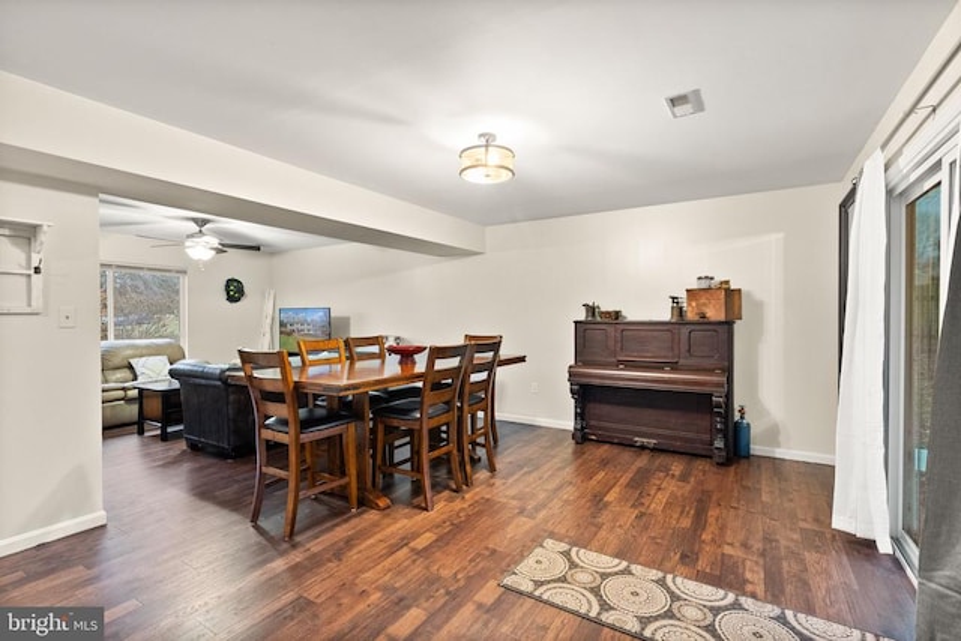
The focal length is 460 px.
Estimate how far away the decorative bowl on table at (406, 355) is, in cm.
339.3
